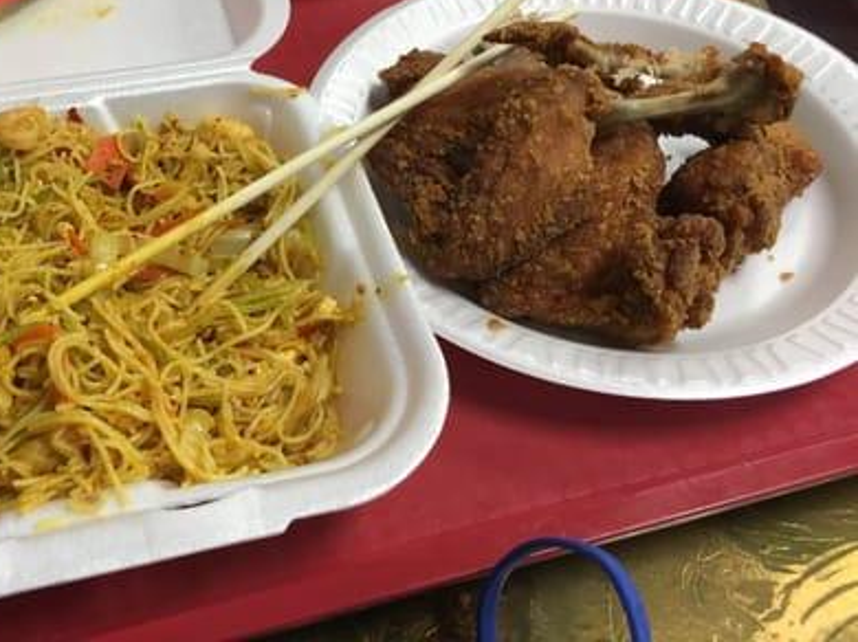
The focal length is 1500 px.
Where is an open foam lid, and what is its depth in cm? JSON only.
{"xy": [71, 20], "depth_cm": 59.9}
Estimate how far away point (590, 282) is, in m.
0.490
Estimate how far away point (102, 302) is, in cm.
46.7
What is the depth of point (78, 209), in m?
0.495
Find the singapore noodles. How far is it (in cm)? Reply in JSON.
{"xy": [12, 368], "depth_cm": 45.0}
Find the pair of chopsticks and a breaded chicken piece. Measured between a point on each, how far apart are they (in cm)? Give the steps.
Pair of chopsticks: at (320, 152), depth ~ 49.1 cm
Breaded chicken piece: at (619, 258), depth ~ 48.9 cm
Difference in the image plane ~ 10.3 cm
Depth difference = 49.1 - 48.9 = 0.2 cm
Total distance = sqrt(difference in the image plane**2 + depth difference**2) = sqrt(10.3**2 + 0.2**2) = 10.3 cm
